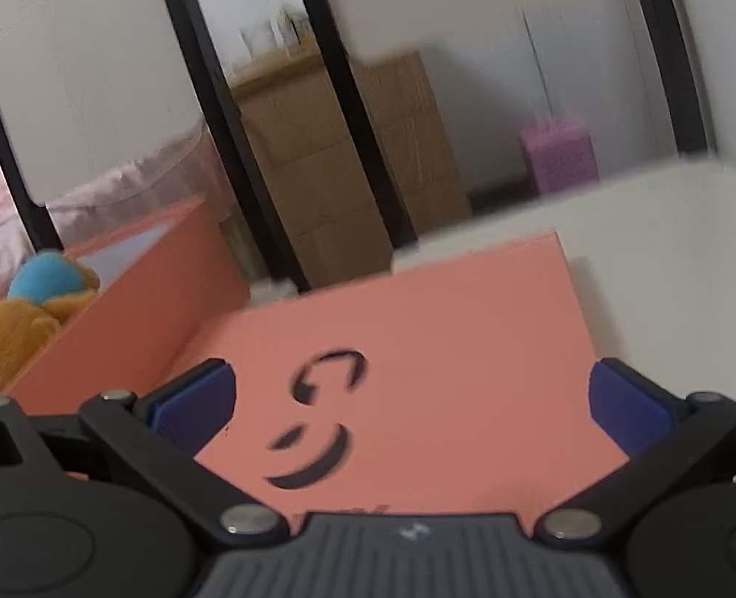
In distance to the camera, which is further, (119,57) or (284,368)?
(119,57)

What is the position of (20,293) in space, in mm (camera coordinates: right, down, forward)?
(-347, 5, 467)

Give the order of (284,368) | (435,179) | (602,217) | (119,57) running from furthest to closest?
1. (435,179)
2. (119,57)
3. (602,217)
4. (284,368)

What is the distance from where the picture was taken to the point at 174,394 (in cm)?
10.7

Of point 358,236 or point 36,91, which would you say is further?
point 358,236

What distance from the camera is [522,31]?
4.032 feet

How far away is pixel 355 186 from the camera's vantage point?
1.015 meters

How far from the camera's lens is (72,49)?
1.663ft

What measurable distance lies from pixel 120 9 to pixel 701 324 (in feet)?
1.962

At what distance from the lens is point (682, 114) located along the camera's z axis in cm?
45.2

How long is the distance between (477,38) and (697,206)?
41.11 inches

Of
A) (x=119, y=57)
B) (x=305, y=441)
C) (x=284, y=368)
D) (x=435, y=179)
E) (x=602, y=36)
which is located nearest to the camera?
(x=305, y=441)

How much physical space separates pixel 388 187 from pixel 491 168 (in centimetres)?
96.4

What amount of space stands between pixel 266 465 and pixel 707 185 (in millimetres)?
420

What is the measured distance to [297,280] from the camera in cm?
59.0

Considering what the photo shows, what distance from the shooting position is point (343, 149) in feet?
3.215

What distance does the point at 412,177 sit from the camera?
1004 millimetres

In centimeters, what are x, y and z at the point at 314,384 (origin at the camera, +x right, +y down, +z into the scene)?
(-3.0, 4.8, 30.4)

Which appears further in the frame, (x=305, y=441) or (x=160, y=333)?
(x=160, y=333)

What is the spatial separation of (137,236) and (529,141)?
863 millimetres

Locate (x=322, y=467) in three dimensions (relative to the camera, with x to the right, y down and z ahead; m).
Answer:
(-0.021, 0.077, 0.240)

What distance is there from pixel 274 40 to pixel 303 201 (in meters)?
0.513

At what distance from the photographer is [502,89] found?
1302mm
